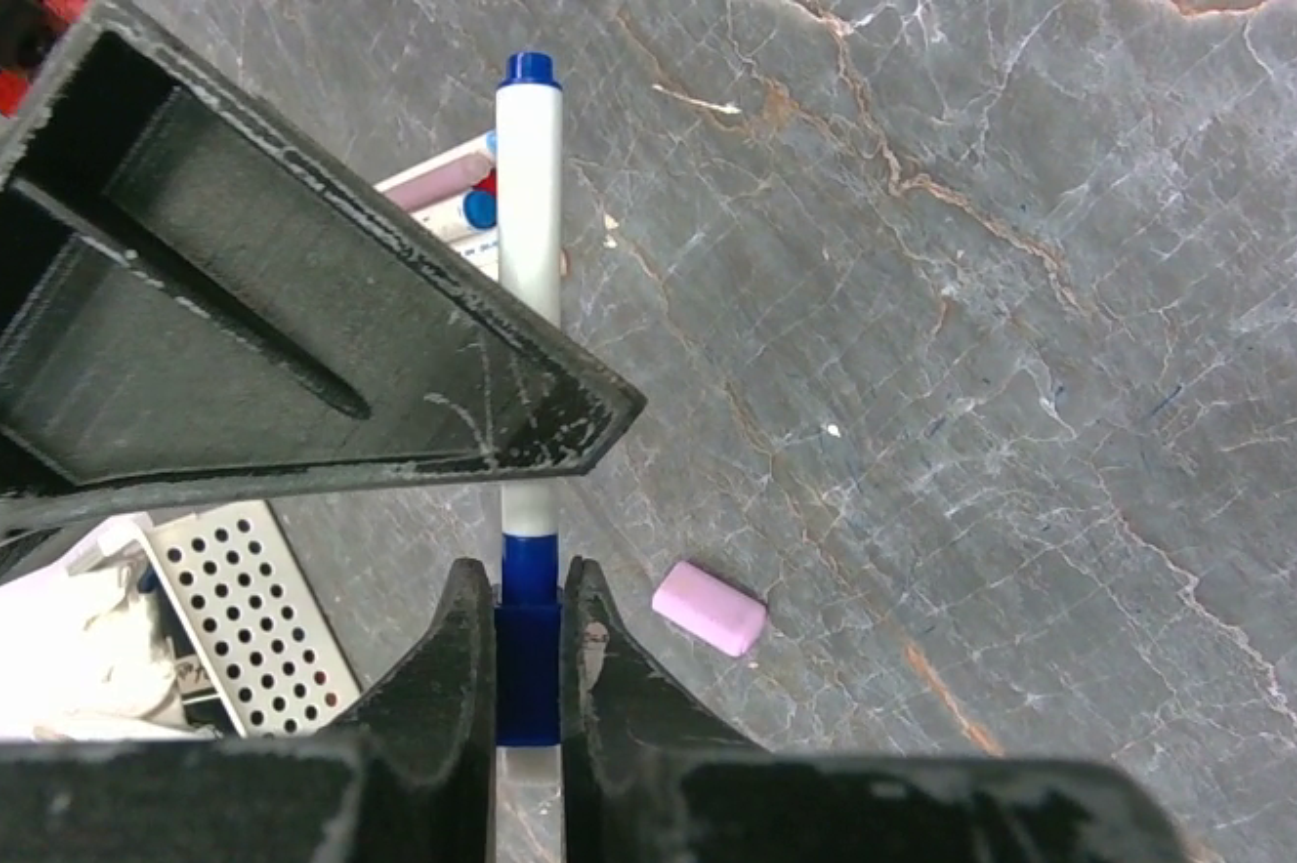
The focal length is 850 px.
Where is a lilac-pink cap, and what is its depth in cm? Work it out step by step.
Pixel: (702, 604)
Opposite edges: (662, 583), (758, 636)
Apparent size = √((758 - 662)² + (636 - 583)²) = 110 px
Actual size ≈ 4.1 cm
Distance from the camera = focal length × actual size / apparent size = 850 × 4.1 / 110 = 31.7 cm
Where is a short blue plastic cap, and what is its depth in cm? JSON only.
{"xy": [530, 69], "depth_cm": 12.0}
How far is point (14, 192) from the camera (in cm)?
9.8
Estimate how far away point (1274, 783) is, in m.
0.238
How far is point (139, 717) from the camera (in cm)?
51.2
